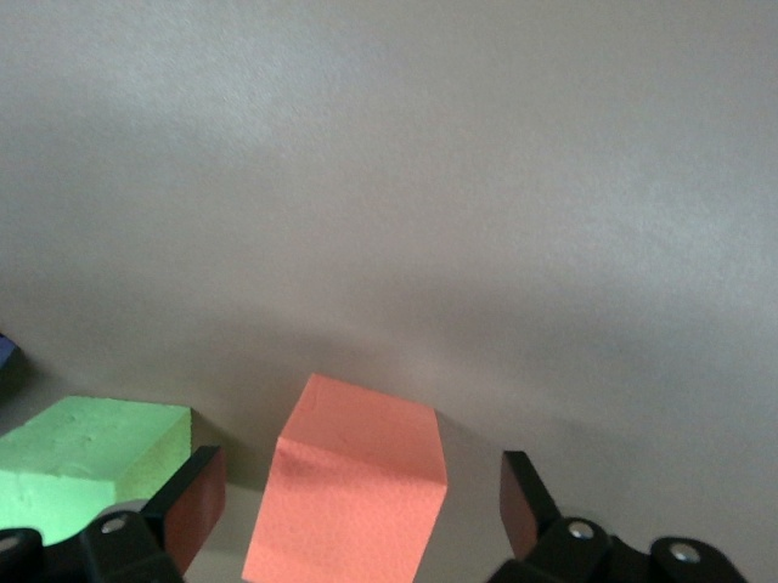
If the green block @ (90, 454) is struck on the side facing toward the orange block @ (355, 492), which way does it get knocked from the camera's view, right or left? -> Left.
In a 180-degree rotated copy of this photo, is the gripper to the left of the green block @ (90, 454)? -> Yes.
